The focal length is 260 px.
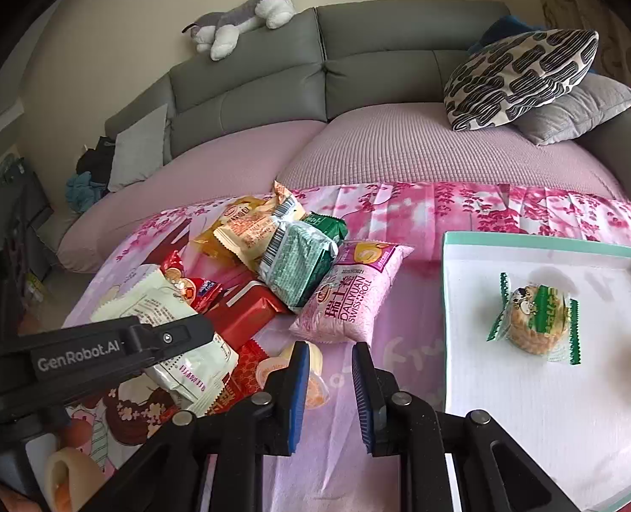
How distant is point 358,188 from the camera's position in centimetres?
35.3

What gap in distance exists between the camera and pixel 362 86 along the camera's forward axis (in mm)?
746

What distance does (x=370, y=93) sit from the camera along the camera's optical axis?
745mm

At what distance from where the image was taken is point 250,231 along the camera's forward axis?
251mm

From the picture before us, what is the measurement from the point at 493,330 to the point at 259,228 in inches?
8.78

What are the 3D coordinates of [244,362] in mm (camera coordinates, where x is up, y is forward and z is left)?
(-84, 191, 58)

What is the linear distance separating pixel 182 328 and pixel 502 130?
23.07 inches

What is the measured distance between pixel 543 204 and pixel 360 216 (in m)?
0.247

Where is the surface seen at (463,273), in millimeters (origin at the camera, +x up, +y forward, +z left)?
(-13, 197, -126)

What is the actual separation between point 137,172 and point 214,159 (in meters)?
0.643

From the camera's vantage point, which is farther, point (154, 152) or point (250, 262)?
point (154, 152)

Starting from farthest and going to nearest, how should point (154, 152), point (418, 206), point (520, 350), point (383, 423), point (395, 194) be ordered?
point (154, 152) > point (395, 194) > point (418, 206) > point (520, 350) > point (383, 423)

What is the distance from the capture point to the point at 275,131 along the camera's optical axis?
77.8cm

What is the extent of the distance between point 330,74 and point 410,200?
30.58 inches

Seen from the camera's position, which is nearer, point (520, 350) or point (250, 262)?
point (520, 350)

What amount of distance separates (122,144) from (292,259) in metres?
1.378

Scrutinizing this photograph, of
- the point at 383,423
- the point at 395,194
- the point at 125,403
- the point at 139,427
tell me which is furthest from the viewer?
the point at 395,194

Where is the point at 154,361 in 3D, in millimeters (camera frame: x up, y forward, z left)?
(-44, 91, 71)

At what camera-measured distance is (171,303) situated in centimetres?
14.4

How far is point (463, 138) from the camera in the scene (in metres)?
0.383

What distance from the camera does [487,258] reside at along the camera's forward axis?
0.648 ft

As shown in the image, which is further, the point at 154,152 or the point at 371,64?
the point at 154,152

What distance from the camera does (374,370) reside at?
89mm
